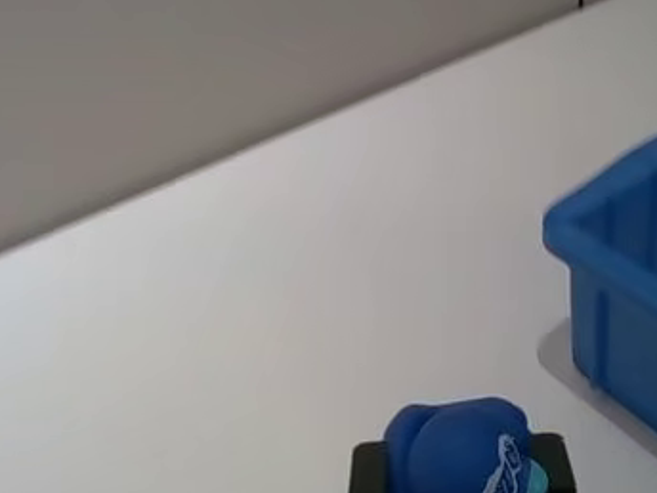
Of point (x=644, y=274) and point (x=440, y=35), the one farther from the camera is point (x=440, y=35).
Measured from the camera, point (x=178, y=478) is 28.0 cm away.
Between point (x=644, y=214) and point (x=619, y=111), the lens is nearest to point (x=644, y=214).
